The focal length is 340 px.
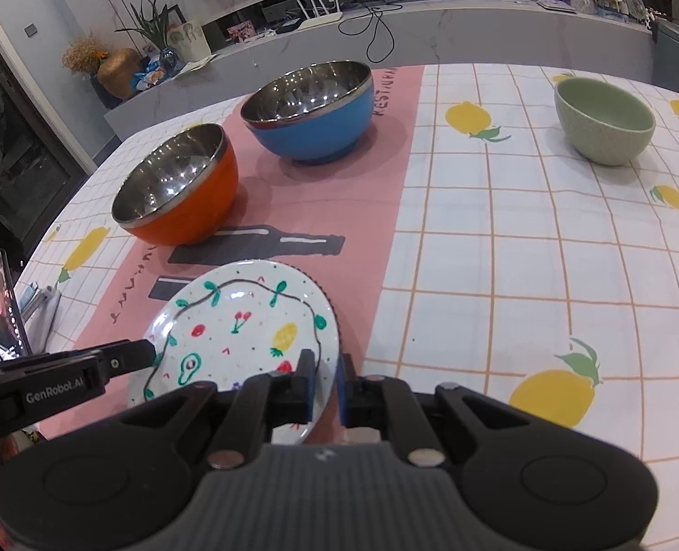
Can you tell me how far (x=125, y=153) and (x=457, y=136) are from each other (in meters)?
0.64

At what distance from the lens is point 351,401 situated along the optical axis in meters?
0.09

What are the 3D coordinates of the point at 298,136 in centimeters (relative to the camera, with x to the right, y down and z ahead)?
(-3.3, -11.5, 26.6)

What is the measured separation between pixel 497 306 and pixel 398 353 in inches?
2.58

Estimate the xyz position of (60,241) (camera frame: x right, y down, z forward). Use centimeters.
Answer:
(-49.6, -6.4, 45.6)

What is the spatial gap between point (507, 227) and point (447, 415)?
0.18 meters

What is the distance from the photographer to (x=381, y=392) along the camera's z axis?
0.09 m

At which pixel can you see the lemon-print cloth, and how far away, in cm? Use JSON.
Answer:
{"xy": [536, 269], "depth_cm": 19.3}

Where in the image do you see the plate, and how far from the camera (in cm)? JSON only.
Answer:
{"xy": [250, 332], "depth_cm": 19.0}

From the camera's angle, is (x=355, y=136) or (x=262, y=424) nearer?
(x=262, y=424)

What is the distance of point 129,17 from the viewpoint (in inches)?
52.77

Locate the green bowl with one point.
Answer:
[603, 121]

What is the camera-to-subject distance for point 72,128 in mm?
1728

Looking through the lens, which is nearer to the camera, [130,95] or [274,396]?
[274,396]

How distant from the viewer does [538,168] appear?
24.1 centimetres

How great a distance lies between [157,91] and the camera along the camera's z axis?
5.220 feet

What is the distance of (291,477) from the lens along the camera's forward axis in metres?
0.05

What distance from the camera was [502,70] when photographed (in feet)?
1.17

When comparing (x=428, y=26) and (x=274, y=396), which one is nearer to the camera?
(x=274, y=396)

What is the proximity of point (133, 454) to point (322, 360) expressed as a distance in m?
0.11
